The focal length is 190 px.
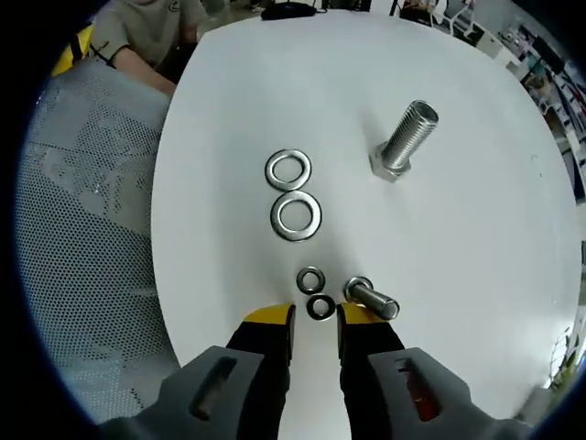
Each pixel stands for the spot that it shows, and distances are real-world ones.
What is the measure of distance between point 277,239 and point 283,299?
41 mm

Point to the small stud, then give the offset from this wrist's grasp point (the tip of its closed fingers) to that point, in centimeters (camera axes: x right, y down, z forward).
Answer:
[369, 296], offset (2.0, -1.6, -3.7)

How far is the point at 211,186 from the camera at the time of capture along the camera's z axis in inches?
5.61

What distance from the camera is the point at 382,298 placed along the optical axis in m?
0.081

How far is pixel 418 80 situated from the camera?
0.566ft

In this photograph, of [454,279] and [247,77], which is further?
[247,77]

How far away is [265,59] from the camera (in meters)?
0.182

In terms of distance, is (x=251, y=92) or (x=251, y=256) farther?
(x=251, y=92)

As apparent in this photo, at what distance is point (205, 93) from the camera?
17.0 centimetres

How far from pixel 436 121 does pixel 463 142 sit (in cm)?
13.2

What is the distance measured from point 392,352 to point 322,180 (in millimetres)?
119

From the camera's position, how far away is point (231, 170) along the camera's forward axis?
5.71 inches

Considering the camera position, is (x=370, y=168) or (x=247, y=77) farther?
(x=247, y=77)

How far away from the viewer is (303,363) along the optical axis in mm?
112

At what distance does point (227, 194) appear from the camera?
0.141m

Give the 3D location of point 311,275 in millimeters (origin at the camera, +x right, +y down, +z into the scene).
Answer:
(3, 37, 127)

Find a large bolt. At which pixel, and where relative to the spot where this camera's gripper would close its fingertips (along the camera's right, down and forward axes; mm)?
(401,139), offset (47, -105, -25)

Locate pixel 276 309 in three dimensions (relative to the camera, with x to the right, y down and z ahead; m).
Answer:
(-0.017, 0.048, 0.095)

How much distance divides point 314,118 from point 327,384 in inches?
8.64

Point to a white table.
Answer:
(476, 238)
